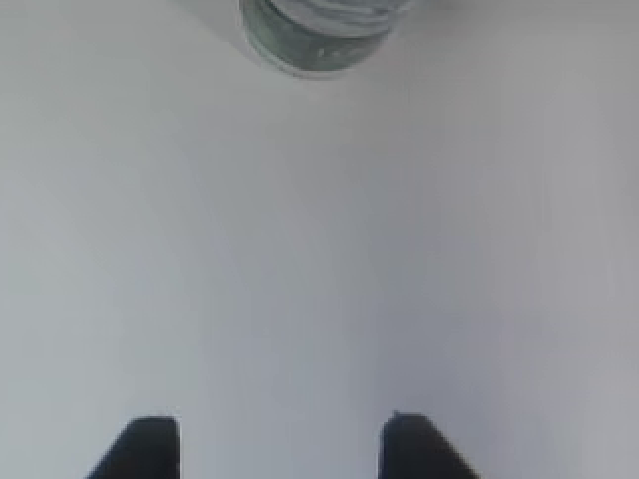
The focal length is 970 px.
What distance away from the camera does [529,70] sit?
409 mm

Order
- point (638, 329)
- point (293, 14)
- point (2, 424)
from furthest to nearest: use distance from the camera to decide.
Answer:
point (638, 329), point (2, 424), point (293, 14)

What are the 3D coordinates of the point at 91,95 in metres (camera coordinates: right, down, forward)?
(-0.091, -0.058, 0.385)

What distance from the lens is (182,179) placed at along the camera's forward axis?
1.275ft

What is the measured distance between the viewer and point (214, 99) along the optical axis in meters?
0.391

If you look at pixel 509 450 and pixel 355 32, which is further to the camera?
pixel 509 450

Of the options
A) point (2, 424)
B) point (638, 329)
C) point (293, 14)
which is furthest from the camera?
point (638, 329)

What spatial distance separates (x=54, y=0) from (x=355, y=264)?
16.1cm

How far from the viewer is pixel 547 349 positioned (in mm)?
406

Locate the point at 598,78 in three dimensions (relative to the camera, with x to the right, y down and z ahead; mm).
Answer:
(115, -67, 413)

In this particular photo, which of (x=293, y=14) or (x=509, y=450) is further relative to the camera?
(x=509, y=450)

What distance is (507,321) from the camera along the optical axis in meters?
0.404

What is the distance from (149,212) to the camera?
1.268 feet

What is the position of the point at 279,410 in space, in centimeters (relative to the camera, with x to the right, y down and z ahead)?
(-1.6, 6.9, 39.0)

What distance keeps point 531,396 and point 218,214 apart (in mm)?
147

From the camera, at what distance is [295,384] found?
1.285 ft

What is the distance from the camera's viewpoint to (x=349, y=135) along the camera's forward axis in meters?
0.398

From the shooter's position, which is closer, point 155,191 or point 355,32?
point 355,32

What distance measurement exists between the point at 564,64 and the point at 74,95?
202 millimetres

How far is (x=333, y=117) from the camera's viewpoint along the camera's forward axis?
39.8 cm

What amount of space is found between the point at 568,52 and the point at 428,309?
12.2 cm

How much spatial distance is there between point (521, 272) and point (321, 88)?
11.1cm

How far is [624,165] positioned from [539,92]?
0.153 feet
